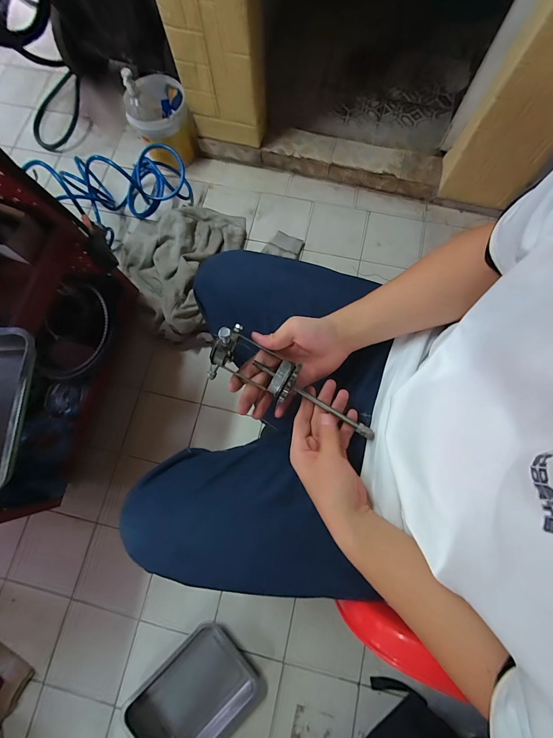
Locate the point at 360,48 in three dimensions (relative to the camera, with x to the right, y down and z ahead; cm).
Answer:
(29.9, -113.7, 113.2)

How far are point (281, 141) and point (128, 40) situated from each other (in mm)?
510

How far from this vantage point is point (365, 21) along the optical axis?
1097 millimetres

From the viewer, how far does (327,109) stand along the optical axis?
3.687 feet

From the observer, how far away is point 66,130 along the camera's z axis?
1.18 meters

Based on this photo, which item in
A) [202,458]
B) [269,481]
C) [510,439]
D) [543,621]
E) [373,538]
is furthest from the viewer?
[202,458]

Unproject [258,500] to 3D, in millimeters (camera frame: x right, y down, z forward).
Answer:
(-24, 179, 432)

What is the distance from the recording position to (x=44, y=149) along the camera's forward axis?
111.9 cm

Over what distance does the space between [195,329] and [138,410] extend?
303 mm

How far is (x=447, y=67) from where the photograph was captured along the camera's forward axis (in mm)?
1178

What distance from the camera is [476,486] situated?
0.29 meters

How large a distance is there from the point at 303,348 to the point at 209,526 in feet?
0.88

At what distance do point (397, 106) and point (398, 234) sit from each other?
1.459 ft

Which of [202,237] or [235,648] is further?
[202,237]

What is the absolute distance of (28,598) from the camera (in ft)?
2.79

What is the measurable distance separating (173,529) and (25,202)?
0.68 metres

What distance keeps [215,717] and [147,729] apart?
160mm

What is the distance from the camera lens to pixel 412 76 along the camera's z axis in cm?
119.9

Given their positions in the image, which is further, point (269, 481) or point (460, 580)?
point (269, 481)

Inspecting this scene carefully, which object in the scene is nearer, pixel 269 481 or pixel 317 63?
pixel 269 481

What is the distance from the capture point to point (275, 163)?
43.98 inches

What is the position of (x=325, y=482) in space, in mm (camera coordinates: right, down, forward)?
(55, 127, 356)

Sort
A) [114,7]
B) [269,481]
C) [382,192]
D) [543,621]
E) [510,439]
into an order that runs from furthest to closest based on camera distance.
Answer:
[382,192] > [114,7] > [269,481] > [510,439] > [543,621]
